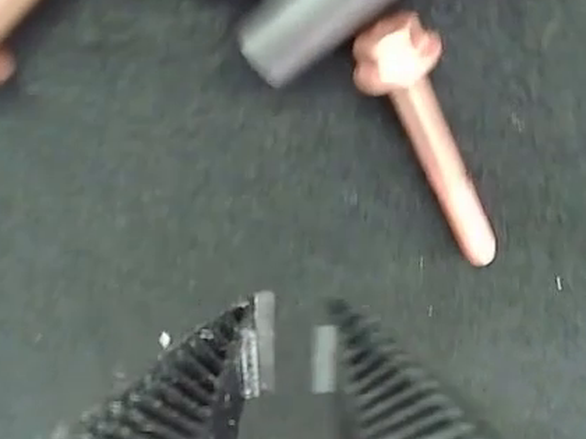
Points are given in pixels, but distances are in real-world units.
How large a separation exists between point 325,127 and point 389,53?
2.9 cm

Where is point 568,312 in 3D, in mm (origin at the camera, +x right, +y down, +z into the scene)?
(78, 26, 176)

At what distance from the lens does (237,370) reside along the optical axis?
117mm

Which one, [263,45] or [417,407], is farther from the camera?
[263,45]

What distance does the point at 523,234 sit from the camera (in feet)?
0.54

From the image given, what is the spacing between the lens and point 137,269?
0.614ft

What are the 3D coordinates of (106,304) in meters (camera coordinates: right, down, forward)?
(-0.056, 0.026, 0.195)

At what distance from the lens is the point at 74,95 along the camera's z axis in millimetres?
162

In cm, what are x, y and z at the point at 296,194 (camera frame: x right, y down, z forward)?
(0.1, -0.7, 16.8)

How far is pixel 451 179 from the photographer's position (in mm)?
154

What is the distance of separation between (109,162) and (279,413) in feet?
0.32

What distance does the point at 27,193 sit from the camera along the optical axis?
178 millimetres

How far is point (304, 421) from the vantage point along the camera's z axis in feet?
0.69

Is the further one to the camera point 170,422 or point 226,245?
point 226,245

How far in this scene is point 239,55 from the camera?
152mm

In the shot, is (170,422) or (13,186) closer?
(170,422)

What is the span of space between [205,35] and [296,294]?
0.250 ft

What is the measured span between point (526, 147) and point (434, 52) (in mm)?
36

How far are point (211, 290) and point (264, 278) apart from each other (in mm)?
17

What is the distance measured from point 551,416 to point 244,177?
0.402 feet

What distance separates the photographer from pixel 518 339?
183 millimetres
